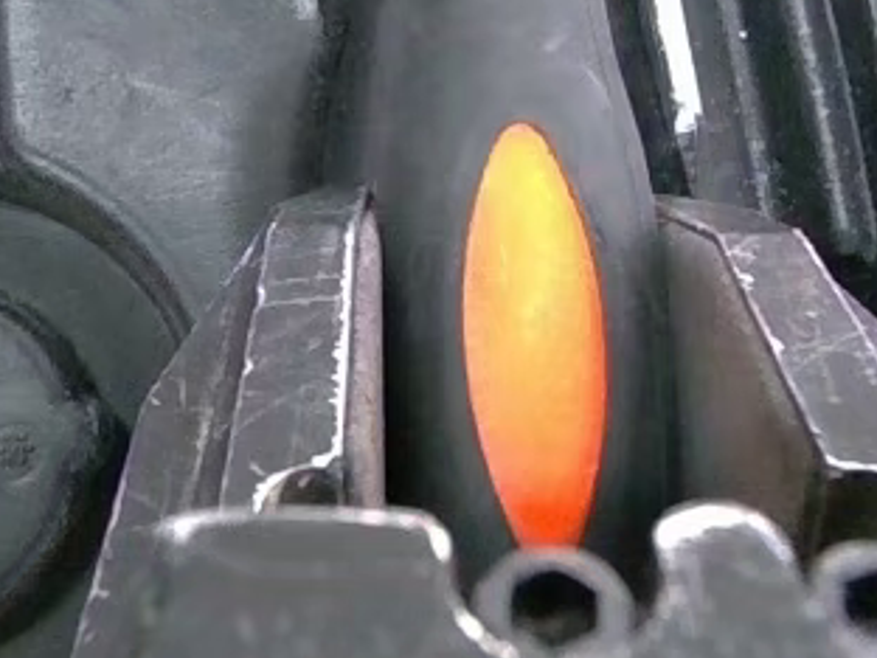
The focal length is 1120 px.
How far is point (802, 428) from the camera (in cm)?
6.2
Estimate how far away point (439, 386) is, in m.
0.076
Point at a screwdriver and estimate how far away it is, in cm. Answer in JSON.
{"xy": [490, 229], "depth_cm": 8.0}
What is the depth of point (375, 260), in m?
0.083
